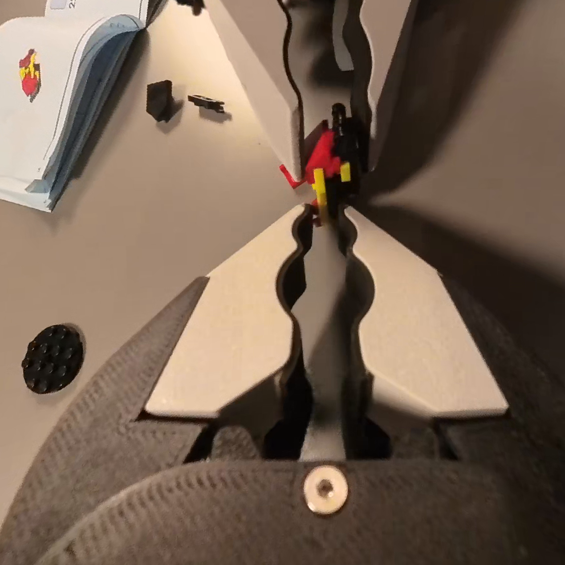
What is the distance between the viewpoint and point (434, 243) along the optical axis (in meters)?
0.136

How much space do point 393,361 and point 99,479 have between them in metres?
0.053

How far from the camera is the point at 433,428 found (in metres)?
0.063

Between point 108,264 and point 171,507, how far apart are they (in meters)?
0.167

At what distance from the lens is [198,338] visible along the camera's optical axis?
82 mm

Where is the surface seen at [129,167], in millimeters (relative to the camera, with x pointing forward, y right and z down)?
(211, -85, -67)

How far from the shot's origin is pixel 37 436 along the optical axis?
0.191m

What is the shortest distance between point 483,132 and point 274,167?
3.78 inches

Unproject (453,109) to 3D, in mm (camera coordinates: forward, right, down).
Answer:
(143, 76, -77)

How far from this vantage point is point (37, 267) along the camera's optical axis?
0.717 feet

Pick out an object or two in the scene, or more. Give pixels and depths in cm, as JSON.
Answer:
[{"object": "open pale-blue instruction booklet", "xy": [41, 95], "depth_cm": 22.5}, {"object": "round black studded plate", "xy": [51, 363], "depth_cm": 19.2}]

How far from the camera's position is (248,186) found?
0.579ft

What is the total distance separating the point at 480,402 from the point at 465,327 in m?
0.019

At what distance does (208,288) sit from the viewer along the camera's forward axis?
95 mm

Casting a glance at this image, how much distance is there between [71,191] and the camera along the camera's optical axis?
224 mm
